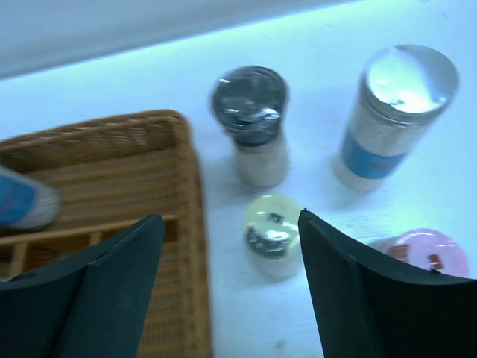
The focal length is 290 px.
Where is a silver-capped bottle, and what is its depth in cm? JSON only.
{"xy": [410, 81], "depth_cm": 18.8}
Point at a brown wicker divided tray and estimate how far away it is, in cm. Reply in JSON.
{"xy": [120, 169], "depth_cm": 36.9}
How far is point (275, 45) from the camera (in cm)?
41.8
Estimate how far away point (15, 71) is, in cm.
49.7
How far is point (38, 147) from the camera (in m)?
0.35
